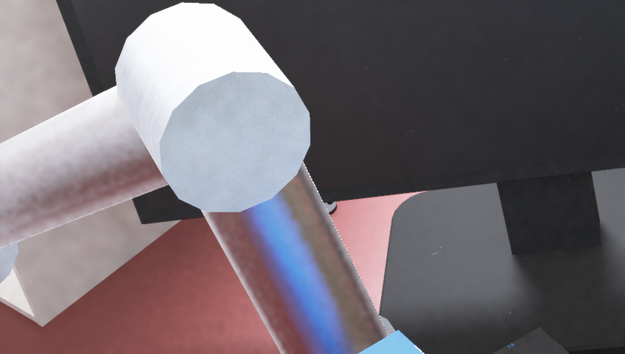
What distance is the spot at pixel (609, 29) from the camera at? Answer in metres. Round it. Approximately 0.90 meters
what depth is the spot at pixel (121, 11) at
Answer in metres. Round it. Approximately 0.93 meters
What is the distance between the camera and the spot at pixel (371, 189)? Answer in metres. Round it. Approximately 0.98 meters
